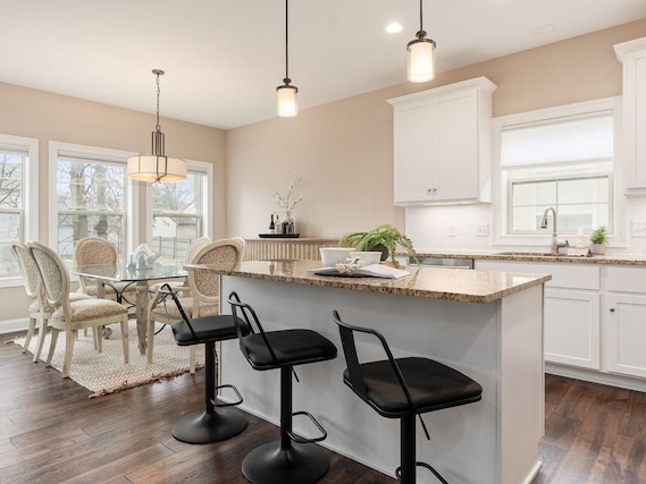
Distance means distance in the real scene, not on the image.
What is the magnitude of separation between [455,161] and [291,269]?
89.6 inches

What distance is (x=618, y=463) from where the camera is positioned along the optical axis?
2.00 meters

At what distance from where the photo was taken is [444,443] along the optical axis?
1729mm

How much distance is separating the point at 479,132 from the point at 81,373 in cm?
384

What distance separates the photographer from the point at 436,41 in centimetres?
358

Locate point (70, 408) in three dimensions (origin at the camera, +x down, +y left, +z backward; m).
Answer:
(1.04, 1.58, -2.68)

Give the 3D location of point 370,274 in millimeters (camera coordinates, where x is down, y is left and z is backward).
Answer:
(141, -205, -1809)

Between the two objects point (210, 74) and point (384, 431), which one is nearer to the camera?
point (384, 431)

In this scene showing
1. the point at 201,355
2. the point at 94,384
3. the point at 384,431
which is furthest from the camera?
the point at 201,355

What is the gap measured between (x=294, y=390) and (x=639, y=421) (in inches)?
79.8

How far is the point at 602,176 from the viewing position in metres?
3.46

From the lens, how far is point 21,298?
483cm

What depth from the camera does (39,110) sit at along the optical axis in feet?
16.0

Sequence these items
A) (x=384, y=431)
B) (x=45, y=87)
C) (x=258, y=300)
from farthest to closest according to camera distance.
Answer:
(x=45, y=87)
(x=258, y=300)
(x=384, y=431)

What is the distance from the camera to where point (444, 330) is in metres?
1.68

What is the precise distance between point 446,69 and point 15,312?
533 centimetres

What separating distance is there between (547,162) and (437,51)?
140 cm

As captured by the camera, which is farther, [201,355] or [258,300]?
[201,355]

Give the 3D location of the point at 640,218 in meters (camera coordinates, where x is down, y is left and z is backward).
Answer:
(-0.18, -2.46, -3.21)

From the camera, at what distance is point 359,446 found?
6.65ft

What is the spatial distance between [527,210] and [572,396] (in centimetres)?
171

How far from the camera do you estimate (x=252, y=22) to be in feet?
10.8
